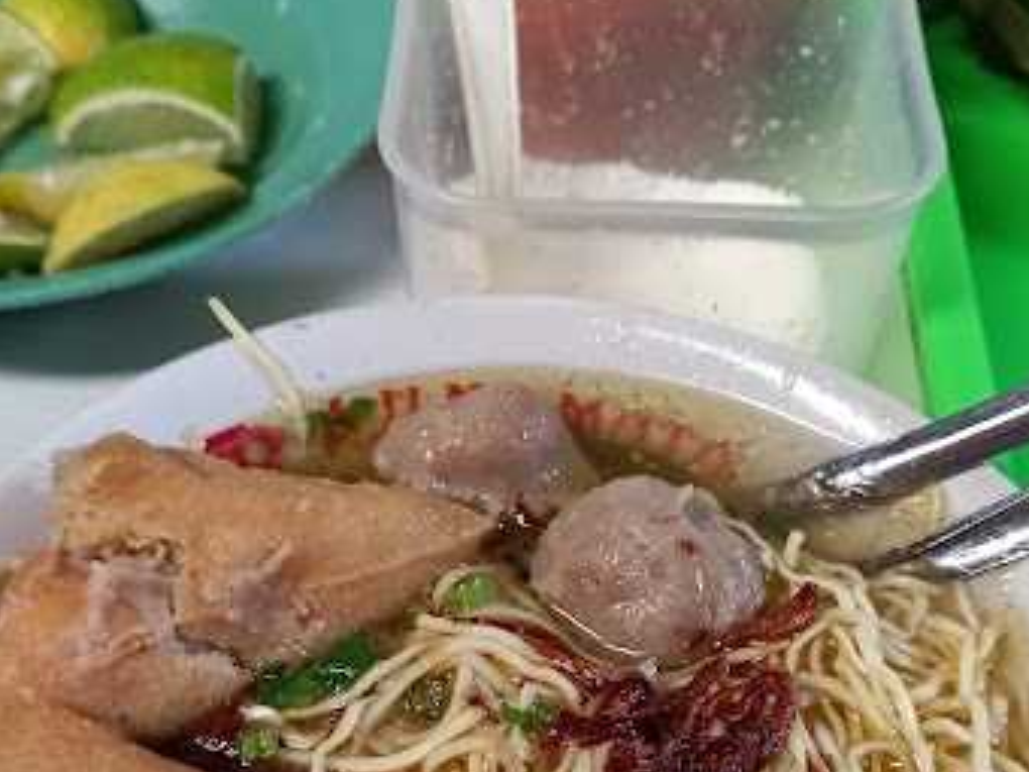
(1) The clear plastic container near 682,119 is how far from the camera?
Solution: about 18 in
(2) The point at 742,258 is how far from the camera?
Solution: about 16 in
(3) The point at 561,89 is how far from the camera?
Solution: about 18 in
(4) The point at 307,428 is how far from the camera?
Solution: about 14 in
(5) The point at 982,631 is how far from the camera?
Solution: about 13 in
